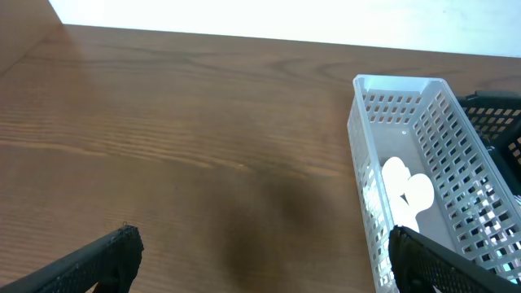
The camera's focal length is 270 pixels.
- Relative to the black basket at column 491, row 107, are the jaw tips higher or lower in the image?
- lower
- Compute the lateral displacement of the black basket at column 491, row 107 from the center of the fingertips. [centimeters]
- right: 30.5 cm
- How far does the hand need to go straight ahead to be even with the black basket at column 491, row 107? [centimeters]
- about 26.6 cm
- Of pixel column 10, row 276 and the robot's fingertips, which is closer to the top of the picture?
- the robot's fingertips
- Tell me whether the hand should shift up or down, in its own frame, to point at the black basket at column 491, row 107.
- down
